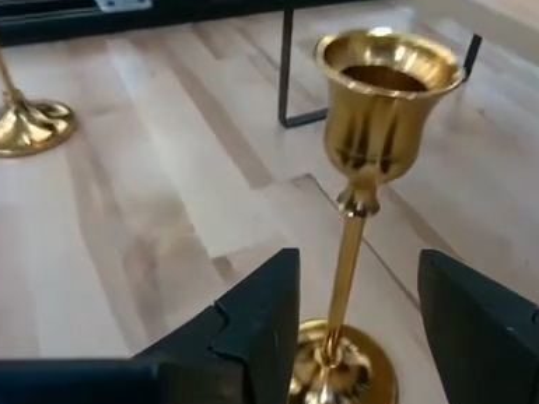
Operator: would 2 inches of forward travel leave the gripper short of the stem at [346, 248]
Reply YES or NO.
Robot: NO
